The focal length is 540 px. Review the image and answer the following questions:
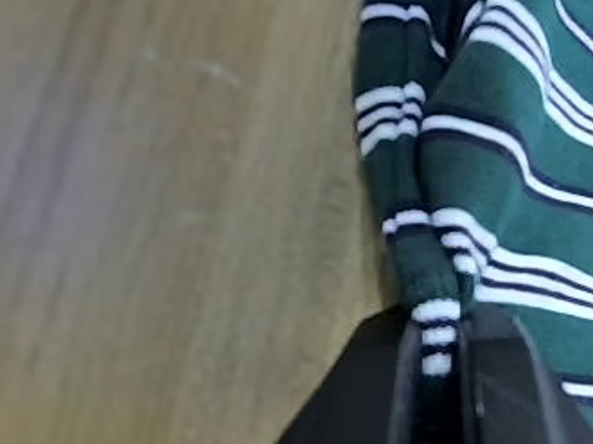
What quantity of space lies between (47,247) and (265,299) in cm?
3.7

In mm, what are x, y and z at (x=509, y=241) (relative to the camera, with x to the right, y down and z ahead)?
(48, 4, 119)

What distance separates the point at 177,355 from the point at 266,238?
0.028 meters

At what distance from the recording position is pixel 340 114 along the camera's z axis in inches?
4.68

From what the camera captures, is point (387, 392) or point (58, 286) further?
point (58, 286)

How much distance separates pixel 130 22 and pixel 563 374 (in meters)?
0.117

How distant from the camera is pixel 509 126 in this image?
4.14 inches

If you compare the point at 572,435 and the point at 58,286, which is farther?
the point at 58,286

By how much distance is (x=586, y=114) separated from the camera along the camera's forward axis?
5.22 inches

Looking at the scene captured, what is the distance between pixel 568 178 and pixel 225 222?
83mm

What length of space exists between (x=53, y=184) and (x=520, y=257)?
9.4 cm

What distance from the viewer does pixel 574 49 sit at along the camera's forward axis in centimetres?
13.4

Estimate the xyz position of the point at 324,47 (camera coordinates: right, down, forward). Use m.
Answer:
(0.006, -0.037, 0.121)

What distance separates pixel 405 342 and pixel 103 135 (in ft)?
0.212

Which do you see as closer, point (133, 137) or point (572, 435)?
point (572, 435)

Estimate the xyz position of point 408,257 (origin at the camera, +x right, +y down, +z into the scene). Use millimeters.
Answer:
(20, 6, 95)

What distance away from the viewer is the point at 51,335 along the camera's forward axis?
97 mm

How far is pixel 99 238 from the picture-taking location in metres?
0.102

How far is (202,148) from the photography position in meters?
0.110

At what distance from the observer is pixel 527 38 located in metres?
0.111

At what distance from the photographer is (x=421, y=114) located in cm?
11.1
